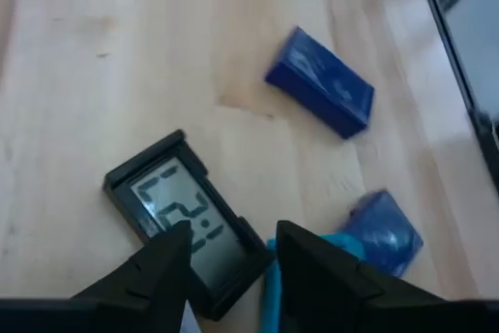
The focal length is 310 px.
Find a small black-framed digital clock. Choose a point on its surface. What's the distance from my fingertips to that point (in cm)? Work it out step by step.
Where the fingertips would meet: at (235, 232), depth ≈ 11.0 cm
Small black-framed digital clock: at (161, 193), depth ≈ 11.8 cm
Ahead = object depth - fingertip depth = 11.8 - 11.0 = 0.8 cm
Right of the fingertips ≈ -2.7 cm
Down from the fingertips ≈ -1.3 cm
Straight-line distance = sqrt(ahead^2 + right^2 + down^2) = sqrt(0.8^2 + (-2.7)^2 + (-1.3)^2) = 3.1 cm
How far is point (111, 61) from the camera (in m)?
0.14
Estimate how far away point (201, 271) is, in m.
0.11
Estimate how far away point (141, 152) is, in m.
0.12
